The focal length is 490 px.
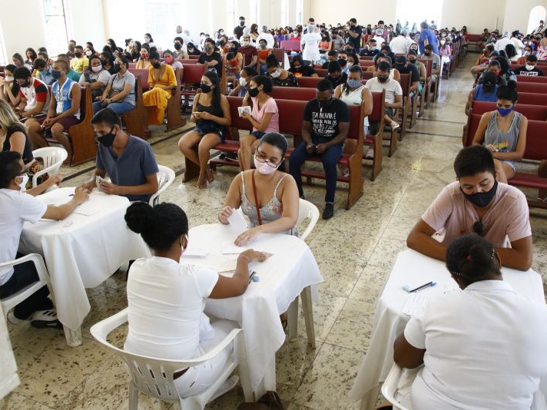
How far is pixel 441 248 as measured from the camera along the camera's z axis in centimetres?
224

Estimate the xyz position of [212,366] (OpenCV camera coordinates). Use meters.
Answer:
(-0.25, 0.66, 2.00)

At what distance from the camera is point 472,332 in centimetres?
138

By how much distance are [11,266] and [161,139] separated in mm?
4909

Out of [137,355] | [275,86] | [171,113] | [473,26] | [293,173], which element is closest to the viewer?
[137,355]

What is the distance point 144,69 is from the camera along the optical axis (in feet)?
26.7

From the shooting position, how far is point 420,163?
238 inches

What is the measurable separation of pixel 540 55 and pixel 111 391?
11.9 metres

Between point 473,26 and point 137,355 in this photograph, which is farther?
point 473,26

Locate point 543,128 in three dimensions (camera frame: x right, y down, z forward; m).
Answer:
(2.43, -0.69, 4.30)

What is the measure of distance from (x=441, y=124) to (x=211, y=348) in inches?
277

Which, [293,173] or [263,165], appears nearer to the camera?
[263,165]

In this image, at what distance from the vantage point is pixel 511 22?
21.0 meters

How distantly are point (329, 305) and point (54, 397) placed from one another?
5.46 ft

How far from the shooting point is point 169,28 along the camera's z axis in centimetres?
1603

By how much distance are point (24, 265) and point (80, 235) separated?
361 mm

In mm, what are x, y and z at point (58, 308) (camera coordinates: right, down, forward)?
(-1242, 596, 2829)

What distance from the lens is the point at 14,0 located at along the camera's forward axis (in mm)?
11135

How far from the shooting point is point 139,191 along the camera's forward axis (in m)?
3.43

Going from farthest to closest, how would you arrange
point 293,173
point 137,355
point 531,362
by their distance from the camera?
point 293,173, point 137,355, point 531,362

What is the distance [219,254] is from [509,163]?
3.08m

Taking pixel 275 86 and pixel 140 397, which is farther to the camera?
pixel 275 86

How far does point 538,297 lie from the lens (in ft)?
6.36
